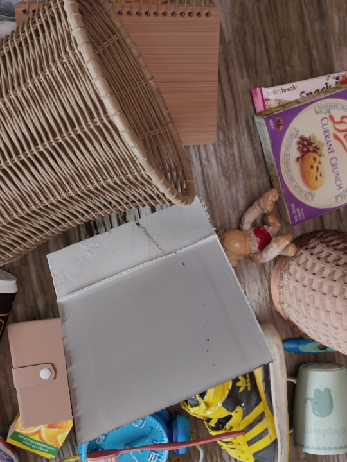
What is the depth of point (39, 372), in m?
0.657
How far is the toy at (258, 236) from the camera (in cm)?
73.1
